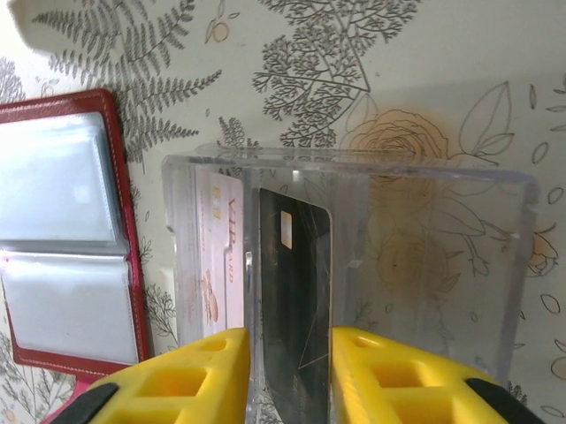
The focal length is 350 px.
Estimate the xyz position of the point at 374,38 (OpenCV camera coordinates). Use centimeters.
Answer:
(3.3, -6.4, 12.7)

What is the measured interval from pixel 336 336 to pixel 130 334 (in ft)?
0.468

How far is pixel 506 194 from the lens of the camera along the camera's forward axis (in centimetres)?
12.2

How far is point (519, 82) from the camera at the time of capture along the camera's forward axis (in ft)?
0.377

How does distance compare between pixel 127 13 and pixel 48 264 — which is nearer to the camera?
pixel 127 13

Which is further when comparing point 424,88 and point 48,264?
point 48,264

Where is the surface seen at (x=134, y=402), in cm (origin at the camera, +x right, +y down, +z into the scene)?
(-2.5, 3.2, 5.8)

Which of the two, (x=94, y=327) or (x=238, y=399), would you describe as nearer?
(x=238, y=399)

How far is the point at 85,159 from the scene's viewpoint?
167mm

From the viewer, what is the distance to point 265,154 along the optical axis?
140mm

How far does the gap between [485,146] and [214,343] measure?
0.111 m

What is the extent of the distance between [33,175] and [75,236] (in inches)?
1.56

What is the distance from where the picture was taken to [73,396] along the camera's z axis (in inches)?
8.53

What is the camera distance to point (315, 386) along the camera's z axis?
0.105m

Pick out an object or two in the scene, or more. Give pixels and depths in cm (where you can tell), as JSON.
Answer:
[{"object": "dark card", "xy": [294, 291], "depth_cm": 10.7}, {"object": "clear box", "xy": [442, 256]}, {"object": "pale pink-white card", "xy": [221, 247]}]

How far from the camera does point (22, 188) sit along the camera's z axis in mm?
182

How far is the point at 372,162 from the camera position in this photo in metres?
0.131

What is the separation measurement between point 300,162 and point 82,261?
0.439 feet
